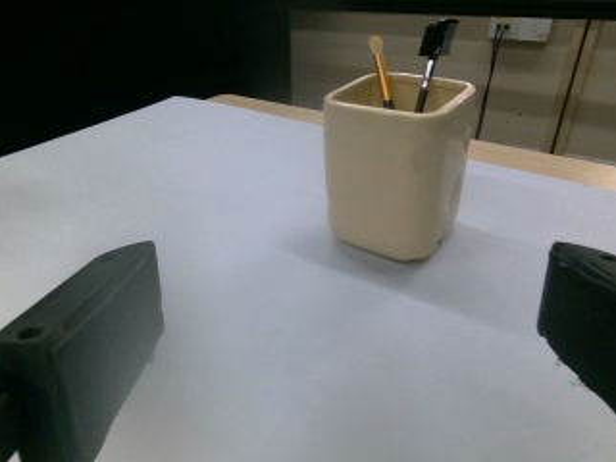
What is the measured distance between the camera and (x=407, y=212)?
0.269 meters

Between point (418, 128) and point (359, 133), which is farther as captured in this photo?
point (359, 133)

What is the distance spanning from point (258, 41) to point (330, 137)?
3.925 ft

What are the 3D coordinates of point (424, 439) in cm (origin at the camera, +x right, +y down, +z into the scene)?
(5.5, 9.8, 19.4)

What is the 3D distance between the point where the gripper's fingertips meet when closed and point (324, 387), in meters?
0.133

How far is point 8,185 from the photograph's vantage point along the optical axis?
17.49 inches

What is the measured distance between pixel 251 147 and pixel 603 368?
45.0 cm

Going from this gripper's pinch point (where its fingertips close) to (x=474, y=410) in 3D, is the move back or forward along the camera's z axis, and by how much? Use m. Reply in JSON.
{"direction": "forward", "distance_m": 0.092}

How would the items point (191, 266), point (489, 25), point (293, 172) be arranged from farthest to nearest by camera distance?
point (489, 25), point (293, 172), point (191, 266)

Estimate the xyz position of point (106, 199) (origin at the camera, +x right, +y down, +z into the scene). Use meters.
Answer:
(-0.194, -0.031, 0.405)

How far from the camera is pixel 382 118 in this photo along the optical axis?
24.3cm

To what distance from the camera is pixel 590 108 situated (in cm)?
127.4

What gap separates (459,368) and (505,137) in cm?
142.9

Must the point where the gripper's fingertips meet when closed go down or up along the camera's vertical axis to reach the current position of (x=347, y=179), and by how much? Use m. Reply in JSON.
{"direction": "up", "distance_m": 0.041}

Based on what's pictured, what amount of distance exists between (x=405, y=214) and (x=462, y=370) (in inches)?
3.93

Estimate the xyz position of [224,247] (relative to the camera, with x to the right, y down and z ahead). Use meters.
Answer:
(-0.066, 0.013, 0.331)

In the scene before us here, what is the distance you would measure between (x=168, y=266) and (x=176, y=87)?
3.301ft

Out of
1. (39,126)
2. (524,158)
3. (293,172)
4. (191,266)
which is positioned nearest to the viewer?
(191,266)

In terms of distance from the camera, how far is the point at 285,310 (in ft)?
0.882

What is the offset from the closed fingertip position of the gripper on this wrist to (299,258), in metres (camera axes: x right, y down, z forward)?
(-0.017, 0.015, 0.201)

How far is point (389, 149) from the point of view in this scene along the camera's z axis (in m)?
0.250

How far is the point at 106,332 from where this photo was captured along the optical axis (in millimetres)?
70

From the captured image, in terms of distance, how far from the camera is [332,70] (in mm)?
1697

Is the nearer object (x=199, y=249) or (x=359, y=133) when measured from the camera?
(x=359, y=133)

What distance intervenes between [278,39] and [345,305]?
130.8 cm

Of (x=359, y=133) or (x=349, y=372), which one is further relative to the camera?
(x=359, y=133)

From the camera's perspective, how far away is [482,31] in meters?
1.314
